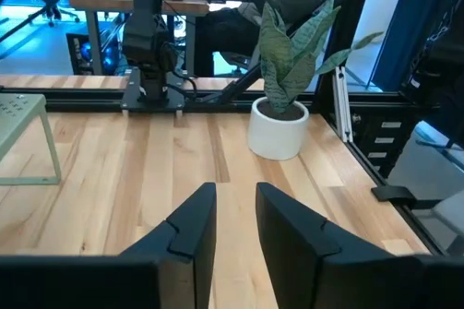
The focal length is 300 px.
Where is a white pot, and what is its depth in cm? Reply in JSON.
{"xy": [275, 135], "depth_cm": 48.0}
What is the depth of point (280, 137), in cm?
48.1
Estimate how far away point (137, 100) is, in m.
0.60
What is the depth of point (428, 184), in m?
1.75
